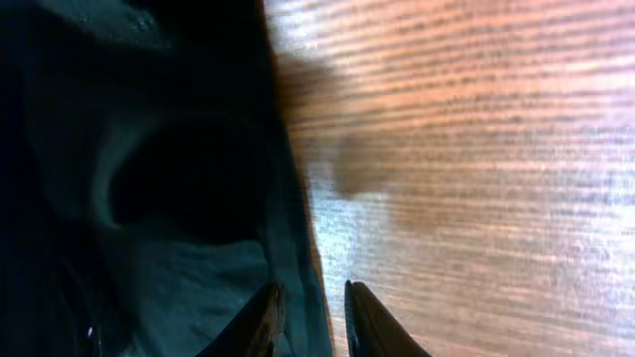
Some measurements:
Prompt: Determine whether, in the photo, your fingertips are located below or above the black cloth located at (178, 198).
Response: below

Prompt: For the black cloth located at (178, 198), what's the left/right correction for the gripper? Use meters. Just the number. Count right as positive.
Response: -0.058

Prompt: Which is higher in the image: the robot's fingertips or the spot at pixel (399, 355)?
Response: the robot's fingertips

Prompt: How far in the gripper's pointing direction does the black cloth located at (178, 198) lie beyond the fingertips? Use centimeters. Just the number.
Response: 4.7

